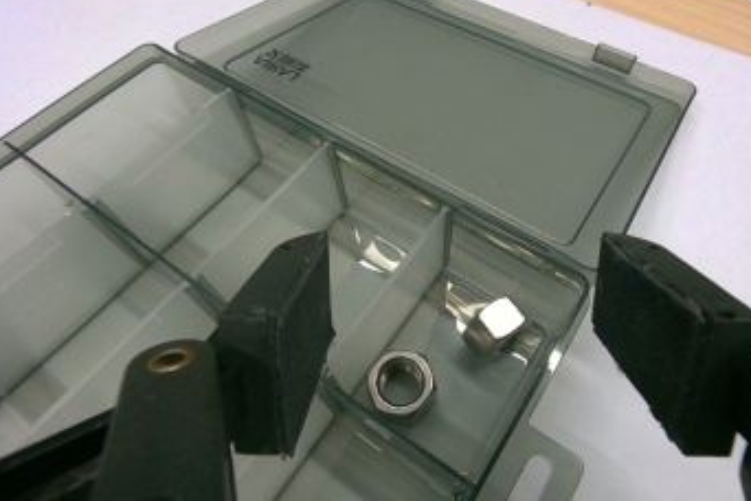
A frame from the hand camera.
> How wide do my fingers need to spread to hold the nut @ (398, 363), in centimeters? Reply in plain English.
2.0 cm, roughly.
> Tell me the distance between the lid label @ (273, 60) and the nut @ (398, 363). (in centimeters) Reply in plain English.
They're about 16.0 cm apart.
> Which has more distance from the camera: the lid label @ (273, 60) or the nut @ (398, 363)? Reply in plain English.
The lid label is further.
